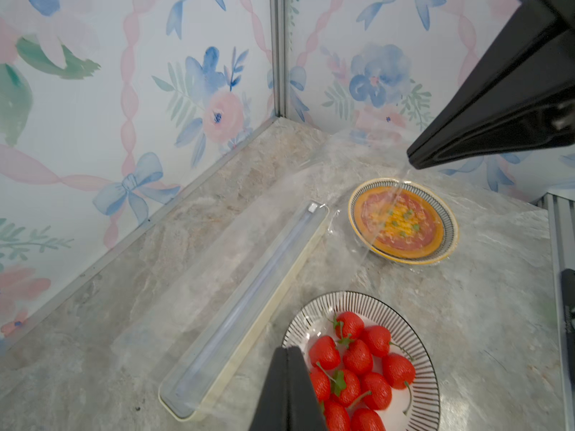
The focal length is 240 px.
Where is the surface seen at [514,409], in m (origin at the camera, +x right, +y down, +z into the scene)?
(0.300, 0.241, 0.314)

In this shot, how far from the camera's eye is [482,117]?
125 mm

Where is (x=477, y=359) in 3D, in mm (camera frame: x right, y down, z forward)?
(279, 198, 350)

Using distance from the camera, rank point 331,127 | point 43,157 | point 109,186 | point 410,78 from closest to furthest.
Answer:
point 43,157 → point 109,186 → point 410,78 → point 331,127

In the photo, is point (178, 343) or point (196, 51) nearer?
point (178, 343)

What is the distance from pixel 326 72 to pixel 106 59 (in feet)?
1.68

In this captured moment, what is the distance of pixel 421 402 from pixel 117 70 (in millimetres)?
627

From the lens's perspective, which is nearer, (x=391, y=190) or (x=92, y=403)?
(x=92, y=403)

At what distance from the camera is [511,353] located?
355mm

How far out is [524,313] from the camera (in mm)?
394

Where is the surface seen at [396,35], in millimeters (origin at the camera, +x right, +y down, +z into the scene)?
(243, -377, 545)

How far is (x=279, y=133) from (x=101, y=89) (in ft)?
1.42

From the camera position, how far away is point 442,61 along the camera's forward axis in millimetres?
528

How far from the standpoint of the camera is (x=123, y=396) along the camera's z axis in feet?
1.05

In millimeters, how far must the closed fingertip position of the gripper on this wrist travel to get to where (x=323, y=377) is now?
255

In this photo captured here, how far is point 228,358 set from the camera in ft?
1.07

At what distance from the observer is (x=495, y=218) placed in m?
0.52

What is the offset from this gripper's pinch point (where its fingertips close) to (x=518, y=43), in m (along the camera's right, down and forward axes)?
(0.106, -0.126, 0.017)

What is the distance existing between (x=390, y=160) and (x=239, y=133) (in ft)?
1.39

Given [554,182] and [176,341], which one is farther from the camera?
[554,182]

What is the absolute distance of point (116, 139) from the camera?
42.4cm

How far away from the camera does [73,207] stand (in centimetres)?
40.2

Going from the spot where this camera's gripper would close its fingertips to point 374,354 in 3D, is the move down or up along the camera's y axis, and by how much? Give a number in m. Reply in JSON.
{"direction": "down", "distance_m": 0.129}

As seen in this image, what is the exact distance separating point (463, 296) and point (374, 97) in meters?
0.49

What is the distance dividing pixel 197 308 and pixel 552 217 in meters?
0.74

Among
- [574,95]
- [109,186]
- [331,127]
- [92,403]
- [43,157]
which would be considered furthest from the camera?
[331,127]

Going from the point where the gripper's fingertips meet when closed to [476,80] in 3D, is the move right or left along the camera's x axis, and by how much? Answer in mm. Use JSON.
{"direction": "right", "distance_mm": 98}
